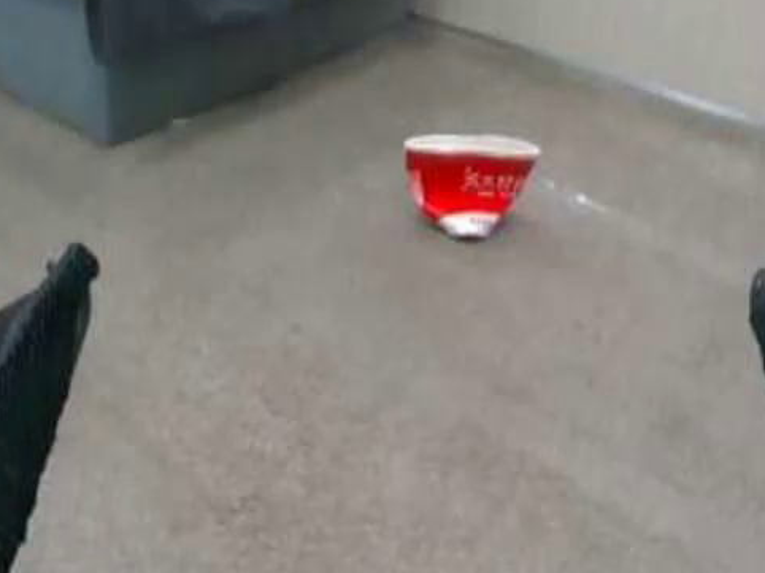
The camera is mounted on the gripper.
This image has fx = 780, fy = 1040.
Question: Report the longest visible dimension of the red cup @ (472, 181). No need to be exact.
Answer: 14cm

